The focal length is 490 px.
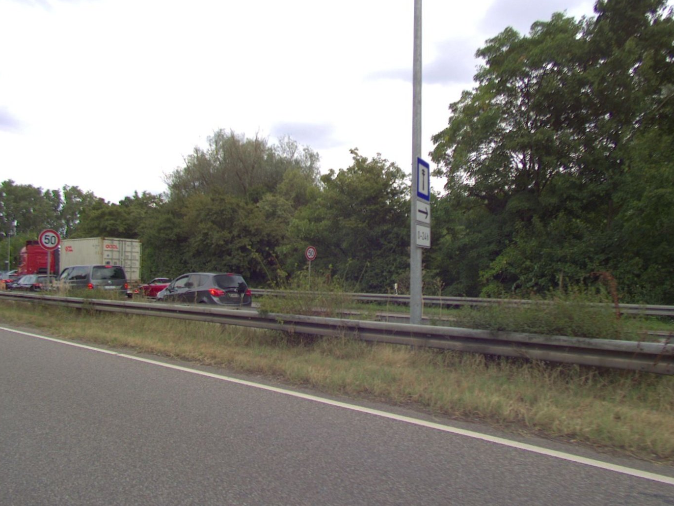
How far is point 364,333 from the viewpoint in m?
7.39

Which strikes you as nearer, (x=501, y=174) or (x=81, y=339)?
(x=81, y=339)

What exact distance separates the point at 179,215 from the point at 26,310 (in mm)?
31632

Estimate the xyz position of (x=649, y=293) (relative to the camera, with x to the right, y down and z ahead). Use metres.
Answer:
(12.26, 1.56, 19.34)

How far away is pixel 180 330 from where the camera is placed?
10850 millimetres

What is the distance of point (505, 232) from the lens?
2461cm

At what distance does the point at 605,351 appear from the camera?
208 inches

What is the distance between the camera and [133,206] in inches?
2604

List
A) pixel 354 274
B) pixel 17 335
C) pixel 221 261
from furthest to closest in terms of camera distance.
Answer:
1. pixel 221 261
2. pixel 354 274
3. pixel 17 335

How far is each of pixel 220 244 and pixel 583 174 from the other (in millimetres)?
24911

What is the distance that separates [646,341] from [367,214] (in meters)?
28.6

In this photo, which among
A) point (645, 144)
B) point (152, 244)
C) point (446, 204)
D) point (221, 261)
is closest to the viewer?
point (645, 144)

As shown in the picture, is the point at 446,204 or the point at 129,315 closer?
the point at 129,315

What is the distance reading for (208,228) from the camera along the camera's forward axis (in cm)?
3817

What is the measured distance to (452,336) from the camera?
639 cm

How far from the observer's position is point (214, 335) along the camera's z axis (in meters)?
10.00

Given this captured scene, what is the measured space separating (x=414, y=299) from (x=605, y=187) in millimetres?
17528

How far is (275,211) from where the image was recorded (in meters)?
47.6

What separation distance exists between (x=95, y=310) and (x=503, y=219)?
19.6 metres

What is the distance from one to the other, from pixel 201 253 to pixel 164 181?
2388 cm

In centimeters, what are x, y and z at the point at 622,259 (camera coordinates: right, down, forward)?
(1190, 27, 2056)

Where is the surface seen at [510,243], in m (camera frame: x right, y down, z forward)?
(8.90, -0.48, 25.32)
